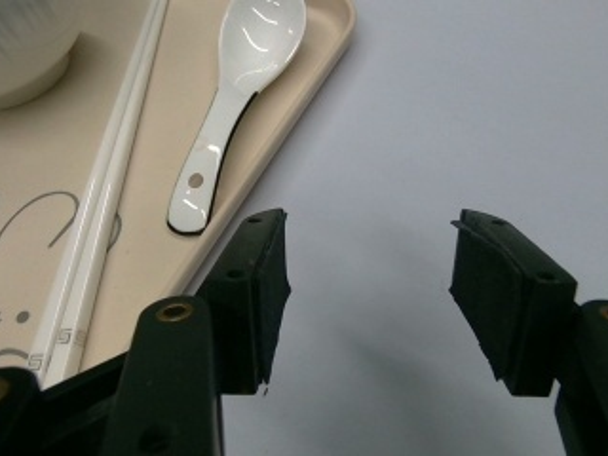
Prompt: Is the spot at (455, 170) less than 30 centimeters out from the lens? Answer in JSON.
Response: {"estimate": true}

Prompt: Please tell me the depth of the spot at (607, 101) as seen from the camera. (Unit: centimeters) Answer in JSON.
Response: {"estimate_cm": 18.1}

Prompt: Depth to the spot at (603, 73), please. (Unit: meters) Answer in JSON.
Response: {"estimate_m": 0.190}

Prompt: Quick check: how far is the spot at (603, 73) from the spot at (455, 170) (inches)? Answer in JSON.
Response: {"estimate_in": 3.9}

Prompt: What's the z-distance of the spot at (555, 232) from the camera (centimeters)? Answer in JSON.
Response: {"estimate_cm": 15.1}

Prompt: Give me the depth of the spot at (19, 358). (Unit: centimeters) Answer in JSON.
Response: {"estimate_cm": 14.8}

